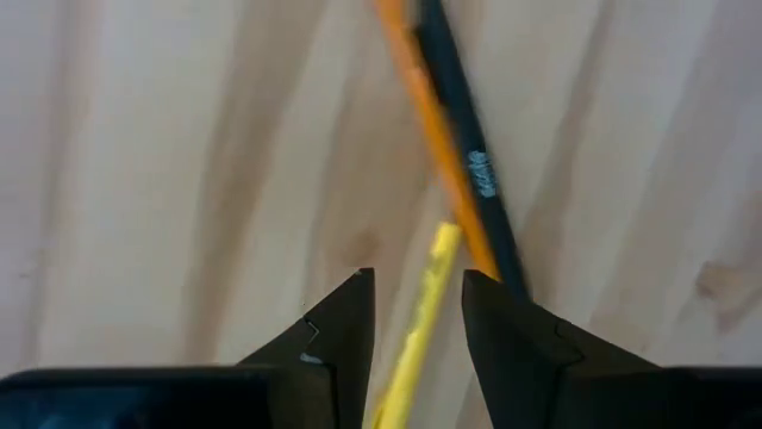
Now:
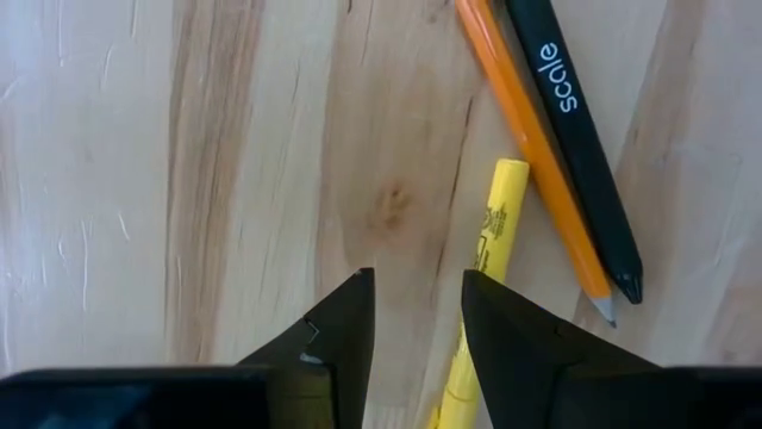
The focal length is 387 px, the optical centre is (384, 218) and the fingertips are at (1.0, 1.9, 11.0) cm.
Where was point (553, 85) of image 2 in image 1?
[476, 177]
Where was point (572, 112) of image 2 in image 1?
[489, 197]
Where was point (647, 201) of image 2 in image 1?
[539, 256]
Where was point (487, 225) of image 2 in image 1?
[429, 268]
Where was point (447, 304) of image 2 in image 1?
[395, 326]
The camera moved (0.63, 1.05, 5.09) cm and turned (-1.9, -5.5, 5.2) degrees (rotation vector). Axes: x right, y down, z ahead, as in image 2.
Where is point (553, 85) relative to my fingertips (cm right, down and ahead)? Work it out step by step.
Match in image 1: (476, 177)
Lens distortion: small
With the camera's turn undone = (476, 177) rotated by (1.9, 5.5, -5.2) degrees = (512, 152)
Parallax in y = 152 - 85 = 67 px
Pixels from centre = 152 - 218 = -66 px
Depth = (focal length · move down - pixels from centre · move ahead) / parallax = (387 · 1.05 - (-66) · 5.09) / 67 = (406.35 - (-335.94)) / 67 = 742.29 / 67 = 11.1 cm
Right of the camera = (x - centre x) · depth / focal length = (553 - 384) · 11.1 / 387 = 4.8 cm
Down from the camera = (y - centre y) · depth / focal length = (85 - 218) · 11.1 / 387 = -3.8 cm
Offset = (right, down, depth) - fingertips = (4.8, -3.8, 11.1) - (1.0, 1.9, 11.0) = (3.8, -5.7, 0.1) cm
If I closed now, would that point be between the fingertips? no
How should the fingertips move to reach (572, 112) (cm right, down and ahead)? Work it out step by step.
Match in image 1: (489, 197)
Lens distortion: small
With the camera's turn undone = (489, 197) rotated by (1.9, 5.5, -5.2) degrees = (527, 172)
Parallax in y = 172 - 112 = 60 px
Pixels from centre = 172 - 218 = -46 px
Depth = (focal length · move down - pixels from centre · move ahead) / parallax = (387 · 1.05 - (-46) · 5.09) / 60 = (406.35 - (-234.14)) / 60 = 640.49 / 60 = 10.7 cm
Right of the camera = (x - centre x) · depth / focal length = (572 - 384) · 10.7 / 387 = 5.2 cm
Down from the camera = (y - centre y) · depth / focal length = (112 - 218) · 10.7 / 387 = -2.9 cm
Offset = (right, down, depth) - fingertips = (5.2, -2.9, 10.7) - (1.0, 1.9, 11.0) = (4.2, -4.8, -0.3) cm
If I closed now, would that point be between the fingertips? no
